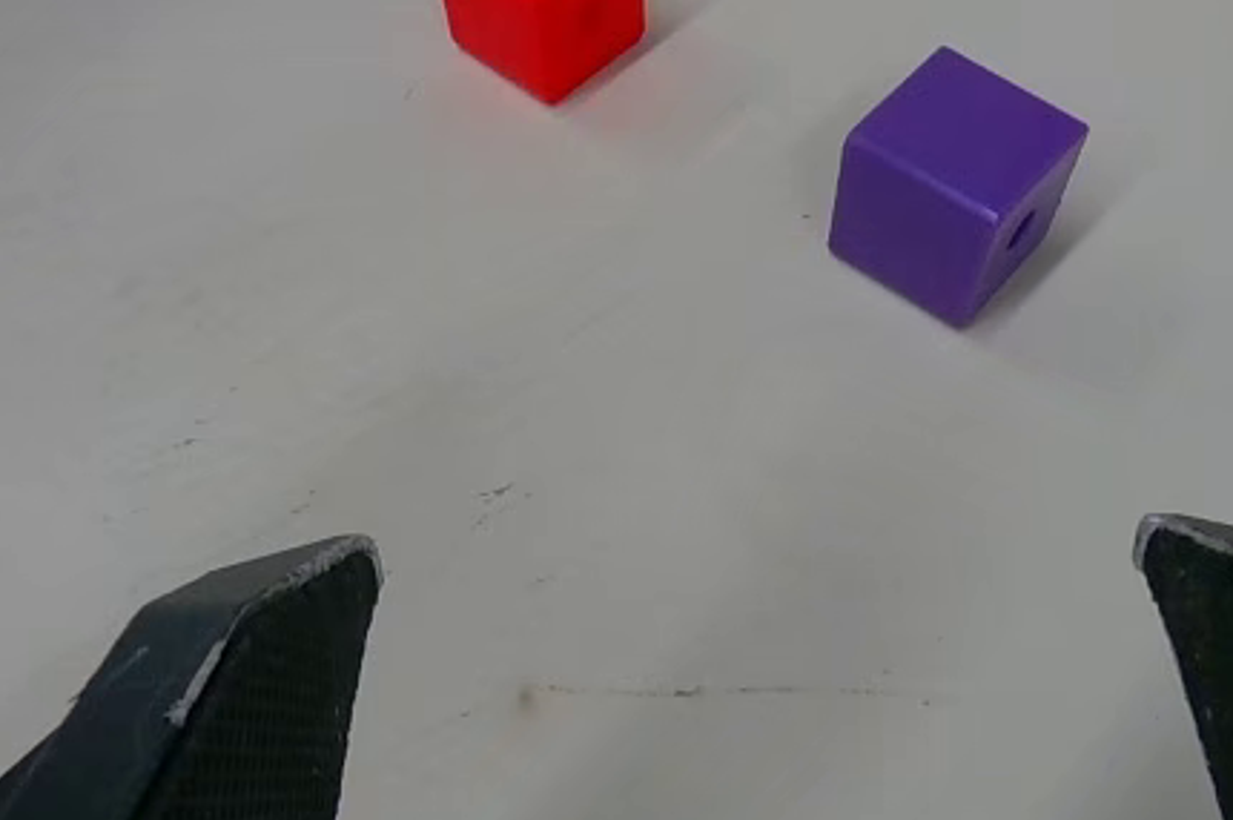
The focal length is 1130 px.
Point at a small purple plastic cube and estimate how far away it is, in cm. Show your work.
Pixel: (956, 167)
Edges: (891, 286), (1006, 81)
Size in the image = √((1006 − 891)² + (286 − 81)²) = 235 px
Real size ≈ 3.7 cm
Depth = focal length × real size ÷ size in the image = 1130 × 3.7 ÷ 235 = 17.8 cm
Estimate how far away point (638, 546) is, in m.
0.170
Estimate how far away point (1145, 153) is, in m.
0.208
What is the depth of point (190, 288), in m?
0.199
